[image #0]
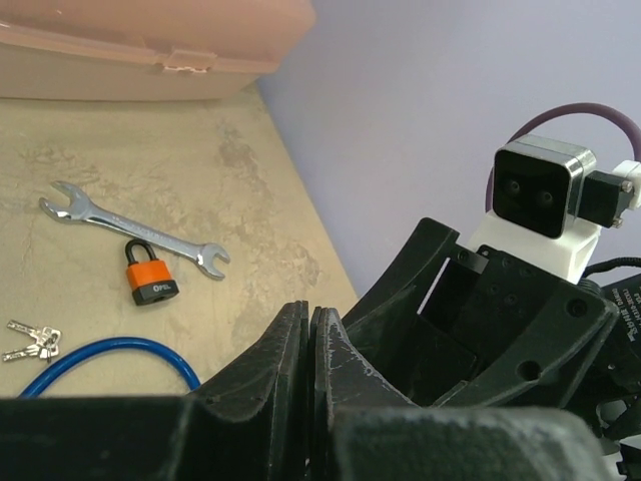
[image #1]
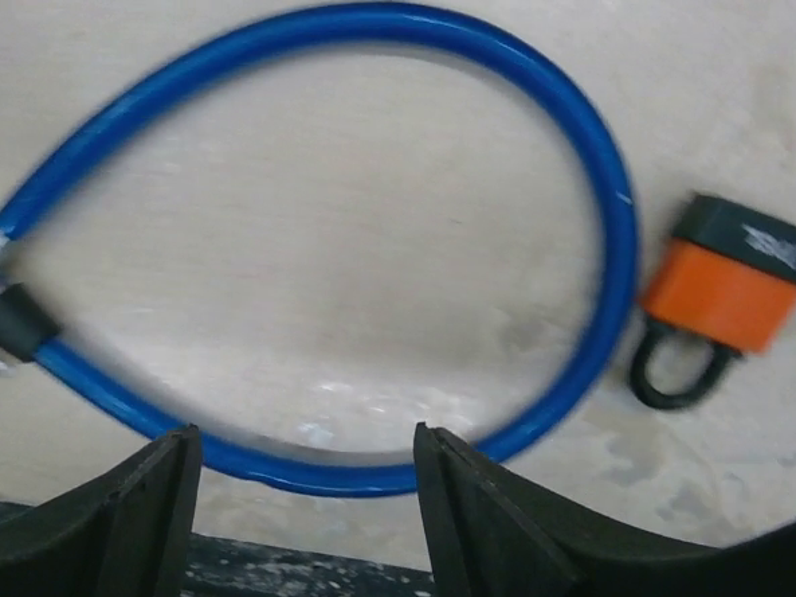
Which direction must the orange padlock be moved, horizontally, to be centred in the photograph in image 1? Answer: Left.
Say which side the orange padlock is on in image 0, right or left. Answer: Left.
